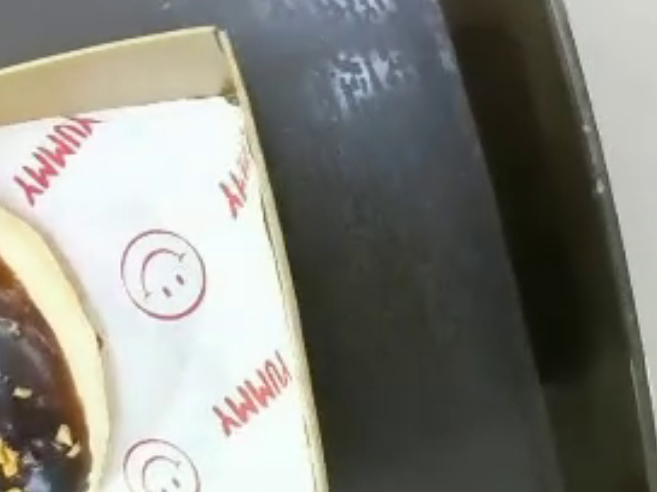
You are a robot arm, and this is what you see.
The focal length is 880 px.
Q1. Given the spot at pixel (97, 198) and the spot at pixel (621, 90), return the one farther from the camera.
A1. the spot at pixel (621, 90)

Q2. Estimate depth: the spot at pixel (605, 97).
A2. 389 mm

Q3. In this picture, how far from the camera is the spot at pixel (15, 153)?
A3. 157 mm

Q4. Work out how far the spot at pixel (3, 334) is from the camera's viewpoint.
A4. 145 mm

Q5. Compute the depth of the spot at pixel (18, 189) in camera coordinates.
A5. 158 mm

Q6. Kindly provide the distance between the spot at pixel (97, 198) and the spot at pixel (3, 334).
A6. 30 mm

